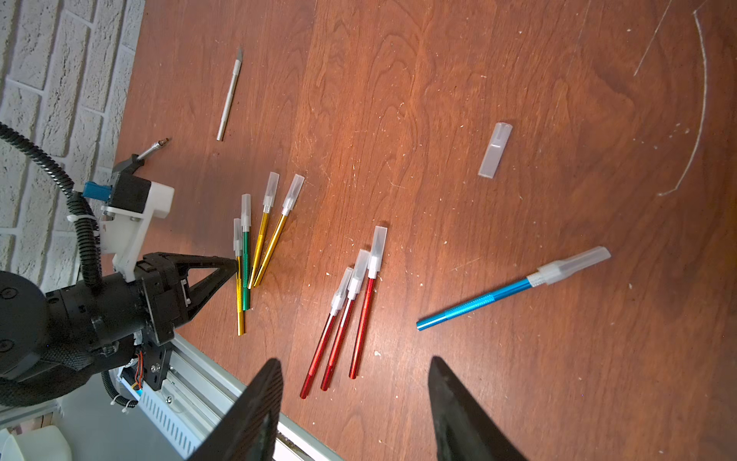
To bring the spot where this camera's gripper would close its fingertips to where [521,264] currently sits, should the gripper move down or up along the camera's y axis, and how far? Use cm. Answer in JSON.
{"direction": "up", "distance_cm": 2.3}

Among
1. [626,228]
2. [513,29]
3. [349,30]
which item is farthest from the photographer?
[349,30]

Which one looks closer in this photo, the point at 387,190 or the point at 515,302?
the point at 515,302

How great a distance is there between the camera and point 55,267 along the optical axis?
0.565m

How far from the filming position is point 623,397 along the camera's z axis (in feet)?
0.554

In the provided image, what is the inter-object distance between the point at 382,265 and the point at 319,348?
0.107 m

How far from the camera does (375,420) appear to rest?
0.243 metres

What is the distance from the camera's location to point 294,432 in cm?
28.2

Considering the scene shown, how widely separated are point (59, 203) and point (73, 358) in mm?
550

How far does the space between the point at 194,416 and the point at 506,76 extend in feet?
1.714

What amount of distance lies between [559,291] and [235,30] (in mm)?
509

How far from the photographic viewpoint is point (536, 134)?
0.202 meters

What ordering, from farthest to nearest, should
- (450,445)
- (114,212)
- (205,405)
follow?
1. (205,405)
2. (114,212)
3. (450,445)

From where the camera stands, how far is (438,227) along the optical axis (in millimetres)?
231

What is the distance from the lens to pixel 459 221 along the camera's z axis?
22.3 centimetres

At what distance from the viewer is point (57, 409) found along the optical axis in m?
0.560

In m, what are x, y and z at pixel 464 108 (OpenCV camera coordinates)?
(0.097, -0.097, 0.229)

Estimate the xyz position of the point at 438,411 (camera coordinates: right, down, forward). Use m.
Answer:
(0.028, 0.058, 0.086)

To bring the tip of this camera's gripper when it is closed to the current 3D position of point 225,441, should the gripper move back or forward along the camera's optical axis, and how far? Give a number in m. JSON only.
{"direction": "back", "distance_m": 0.038}

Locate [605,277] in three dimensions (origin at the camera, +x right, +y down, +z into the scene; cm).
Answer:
(17.1, 3.3, 17.7)

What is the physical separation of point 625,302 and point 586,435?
0.089 meters

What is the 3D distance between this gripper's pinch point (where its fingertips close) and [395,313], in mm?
154

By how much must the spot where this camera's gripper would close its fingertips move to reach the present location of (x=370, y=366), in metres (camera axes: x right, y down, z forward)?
(0.014, 0.076, 0.154)

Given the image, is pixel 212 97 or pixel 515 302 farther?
pixel 212 97

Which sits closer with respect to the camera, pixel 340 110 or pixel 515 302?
pixel 515 302

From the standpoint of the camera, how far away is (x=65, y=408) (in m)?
0.549

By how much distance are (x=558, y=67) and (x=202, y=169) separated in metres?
0.446
